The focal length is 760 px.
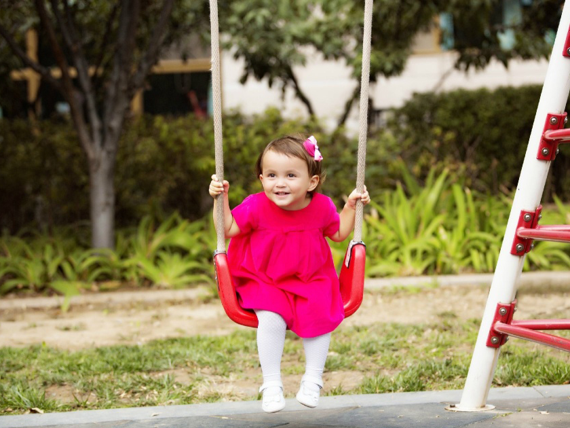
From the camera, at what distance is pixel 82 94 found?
660cm

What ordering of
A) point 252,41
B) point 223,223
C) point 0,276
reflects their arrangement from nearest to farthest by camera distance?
point 223,223
point 0,276
point 252,41

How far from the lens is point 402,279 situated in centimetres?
589

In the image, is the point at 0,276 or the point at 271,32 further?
the point at 271,32

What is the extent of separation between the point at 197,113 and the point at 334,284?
7.54 m

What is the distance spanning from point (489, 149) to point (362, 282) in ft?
20.3

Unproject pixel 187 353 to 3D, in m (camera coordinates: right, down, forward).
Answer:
(-0.52, 0.75, 4.10)

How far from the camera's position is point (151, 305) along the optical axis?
18.7 feet

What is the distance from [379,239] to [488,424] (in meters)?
3.84

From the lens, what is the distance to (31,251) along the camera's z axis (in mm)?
6630

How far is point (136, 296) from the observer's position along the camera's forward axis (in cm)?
580

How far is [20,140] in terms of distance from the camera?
7852 mm

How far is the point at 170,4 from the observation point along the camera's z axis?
6.21m

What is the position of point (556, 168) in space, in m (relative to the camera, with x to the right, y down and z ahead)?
(3.17, -0.53, 8.85)

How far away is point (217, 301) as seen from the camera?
18.8 feet

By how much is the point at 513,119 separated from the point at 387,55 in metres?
1.93

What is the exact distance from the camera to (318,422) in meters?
2.85

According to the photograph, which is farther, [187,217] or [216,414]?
[187,217]

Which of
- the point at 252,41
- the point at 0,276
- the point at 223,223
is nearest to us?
the point at 223,223

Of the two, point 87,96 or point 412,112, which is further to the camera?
point 412,112

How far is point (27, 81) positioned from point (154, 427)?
894 centimetres

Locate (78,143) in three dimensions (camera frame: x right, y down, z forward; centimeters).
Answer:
(-209, -71, 774)

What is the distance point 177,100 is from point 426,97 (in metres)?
3.79
